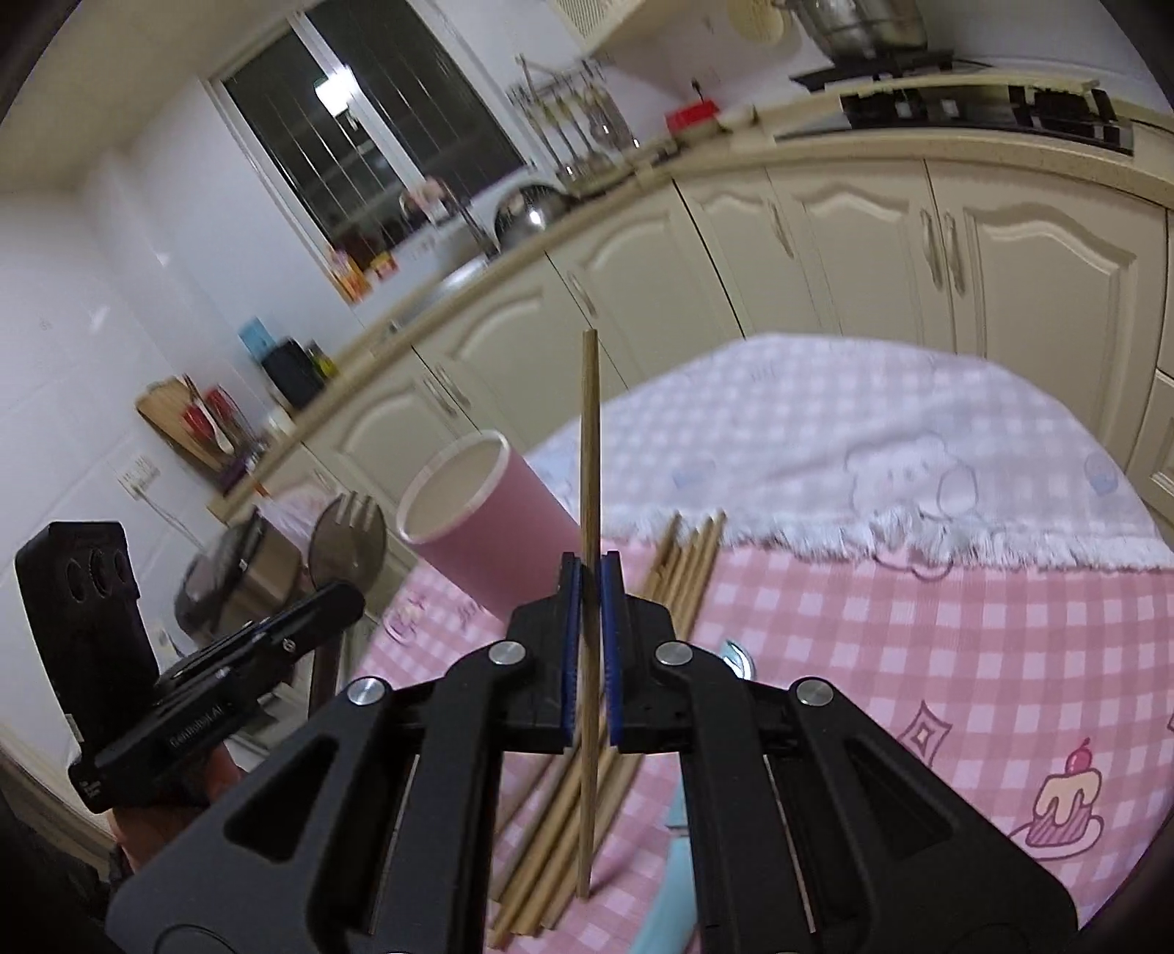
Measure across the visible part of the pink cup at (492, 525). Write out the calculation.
Real span: about 7.3 cm
Opposite edges: (444, 574), (539, 479)
Apparent span = sqrt((539 - 444)^2 + (574 - 479)^2) = 134 px
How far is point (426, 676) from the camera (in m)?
0.290
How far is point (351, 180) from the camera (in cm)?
134.1
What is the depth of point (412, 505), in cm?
25.6
